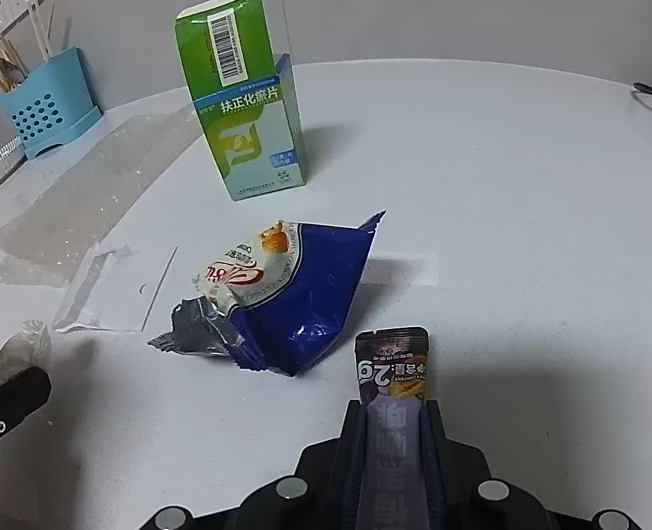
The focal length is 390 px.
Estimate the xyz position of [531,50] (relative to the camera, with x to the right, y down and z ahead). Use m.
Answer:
(0.212, -0.250, 0.349)

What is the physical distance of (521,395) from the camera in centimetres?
12.6

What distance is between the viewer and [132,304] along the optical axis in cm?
20.1

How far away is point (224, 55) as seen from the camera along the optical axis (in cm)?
18.1

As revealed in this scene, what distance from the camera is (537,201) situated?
20.0 centimetres

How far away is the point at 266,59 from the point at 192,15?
50mm

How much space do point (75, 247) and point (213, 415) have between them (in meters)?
0.20

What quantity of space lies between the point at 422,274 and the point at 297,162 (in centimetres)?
10.5

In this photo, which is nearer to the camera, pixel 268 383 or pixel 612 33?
pixel 268 383

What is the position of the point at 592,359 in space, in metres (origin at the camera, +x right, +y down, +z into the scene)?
(0.106, 0.036, 0.129)

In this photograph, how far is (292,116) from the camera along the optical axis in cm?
22.7

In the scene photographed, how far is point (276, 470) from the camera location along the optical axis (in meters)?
0.13

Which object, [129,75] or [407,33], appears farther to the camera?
[129,75]

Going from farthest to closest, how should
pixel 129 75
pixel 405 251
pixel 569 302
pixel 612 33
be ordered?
pixel 129 75 > pixel 612 33 > pixel 405 251 > pixel 569 302

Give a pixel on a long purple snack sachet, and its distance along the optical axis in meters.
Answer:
(395, 374), 0.131 meters

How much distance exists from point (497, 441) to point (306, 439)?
0.225ft

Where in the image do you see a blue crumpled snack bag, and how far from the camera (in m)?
(291,291), 0.141 m

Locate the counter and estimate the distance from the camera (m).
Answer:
[579,221], 0.184 m

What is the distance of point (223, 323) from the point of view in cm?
13.8

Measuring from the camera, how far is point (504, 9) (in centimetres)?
32.6
